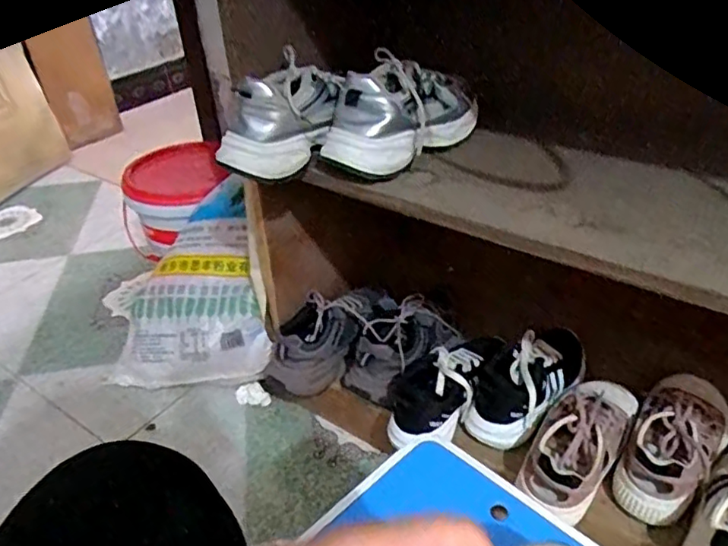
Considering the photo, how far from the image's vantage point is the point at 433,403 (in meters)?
0.81

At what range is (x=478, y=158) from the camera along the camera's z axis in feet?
2.40

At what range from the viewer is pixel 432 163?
0.71 m

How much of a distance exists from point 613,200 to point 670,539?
0.41 m

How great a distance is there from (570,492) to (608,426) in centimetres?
10.5

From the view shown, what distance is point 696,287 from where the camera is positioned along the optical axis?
51.6 cm

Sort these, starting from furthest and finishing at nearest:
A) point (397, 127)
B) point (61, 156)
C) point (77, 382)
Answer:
point (61, 156), point (77, 382), point (397, 127)

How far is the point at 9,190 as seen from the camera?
151.2 centimetres

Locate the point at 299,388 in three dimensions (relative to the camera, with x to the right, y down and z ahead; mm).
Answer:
(-98, 176, 901)

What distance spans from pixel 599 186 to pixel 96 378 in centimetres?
87.7

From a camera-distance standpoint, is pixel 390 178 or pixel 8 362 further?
pixel 8 362

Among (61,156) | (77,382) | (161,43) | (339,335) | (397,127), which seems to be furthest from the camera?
(161,43)

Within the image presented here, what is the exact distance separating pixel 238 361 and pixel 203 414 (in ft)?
0.48

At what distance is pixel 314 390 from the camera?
36.08 inches

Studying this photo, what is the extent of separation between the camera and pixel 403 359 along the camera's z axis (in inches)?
33.68

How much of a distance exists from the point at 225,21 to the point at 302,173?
200 mm

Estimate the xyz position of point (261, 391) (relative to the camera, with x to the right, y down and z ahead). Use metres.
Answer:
(-0.179, 0.206, 1.032)

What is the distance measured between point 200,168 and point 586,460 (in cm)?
99.6

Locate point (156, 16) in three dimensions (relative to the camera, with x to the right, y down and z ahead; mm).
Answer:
(-738, -910, 2103)

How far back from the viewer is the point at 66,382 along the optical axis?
3.613 feet

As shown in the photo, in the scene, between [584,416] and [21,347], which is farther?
[21,347]

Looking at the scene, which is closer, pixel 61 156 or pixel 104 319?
pixel 104 319

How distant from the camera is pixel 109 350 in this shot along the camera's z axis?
121.9 centimetres
